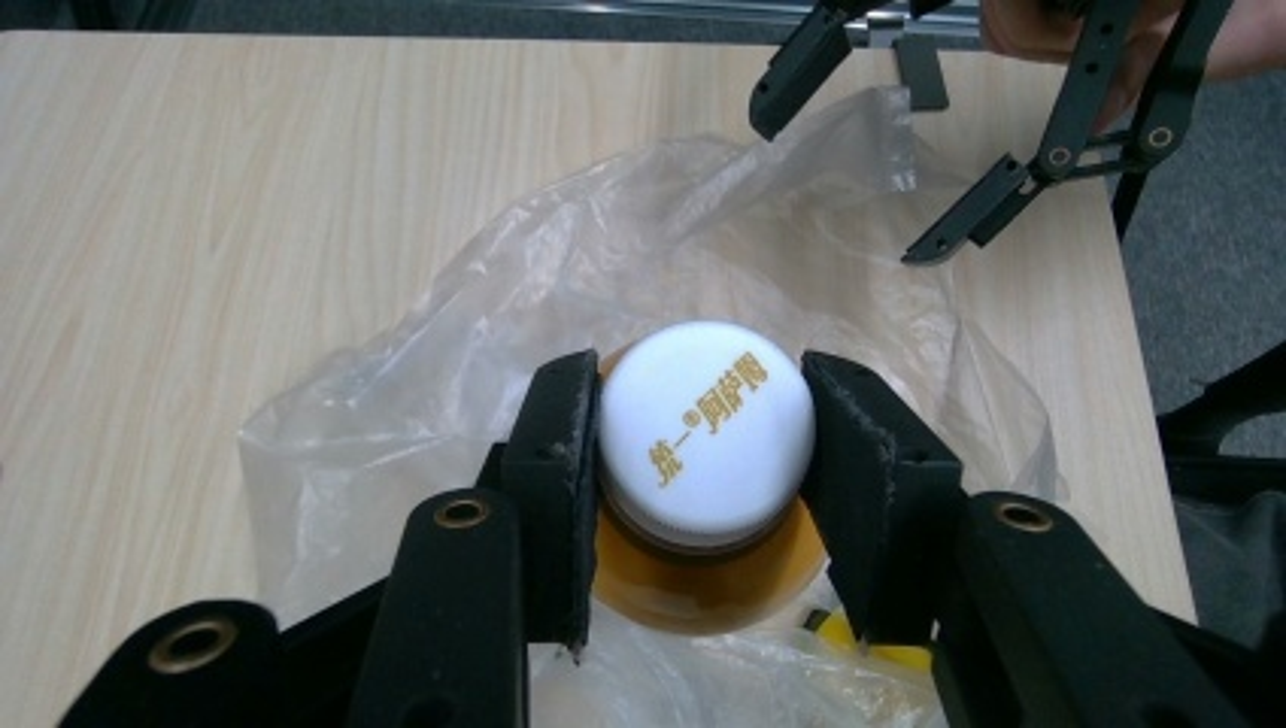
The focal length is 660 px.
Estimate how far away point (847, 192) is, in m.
0.31
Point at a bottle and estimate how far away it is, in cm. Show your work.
Pixel: (668, 556)
Edges: (709, 323), (709, 632)
Size in the image = 632 − 323 = 309 px
Real size ≈ 4.9 cm
Depth = focal length × real size ÷ size in the image = 660 × 4.9 ÷ 309 = 10.5 cm
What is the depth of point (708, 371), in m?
0.09
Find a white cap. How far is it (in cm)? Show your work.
Pixel: (708, 426)
Edges: (708, 323), (708, 550)
Size in the image = 550 − 323 = 227 px
Real size ≈ 3.2 cm
Depth = focal length × real size ÷ size in the image = 660 × 3.2 ÷ 227 = 9.3 cm
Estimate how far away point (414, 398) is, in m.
0.27
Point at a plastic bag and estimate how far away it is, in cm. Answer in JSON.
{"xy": [708, 229], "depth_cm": 30.4}
